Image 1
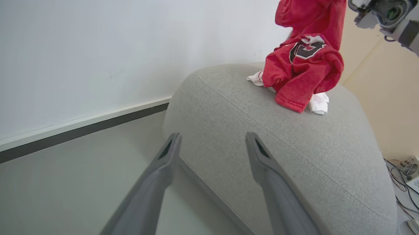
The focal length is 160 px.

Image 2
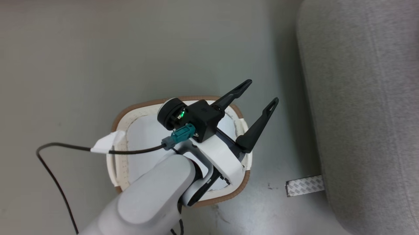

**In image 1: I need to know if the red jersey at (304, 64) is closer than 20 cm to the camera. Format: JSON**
{"estimate": false}

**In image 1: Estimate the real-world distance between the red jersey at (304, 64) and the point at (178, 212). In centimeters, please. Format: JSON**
{"estimate_cm": 48.7}

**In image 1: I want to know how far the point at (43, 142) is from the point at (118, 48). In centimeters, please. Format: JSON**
{"estimate_cm": 34.2}

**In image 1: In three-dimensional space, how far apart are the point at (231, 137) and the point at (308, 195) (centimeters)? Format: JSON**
{"estimate_cm": 17.5}

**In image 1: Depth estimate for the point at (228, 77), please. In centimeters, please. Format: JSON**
{"estimate_cm": 39.7}

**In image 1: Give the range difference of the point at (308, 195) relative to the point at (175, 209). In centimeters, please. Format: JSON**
{"estimate_cm": -17.7}

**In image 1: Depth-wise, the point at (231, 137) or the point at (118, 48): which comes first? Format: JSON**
{"estimate": "point at (231, 137)"}

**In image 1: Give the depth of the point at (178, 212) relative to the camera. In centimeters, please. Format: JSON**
{"estimate_cm": 45.5}

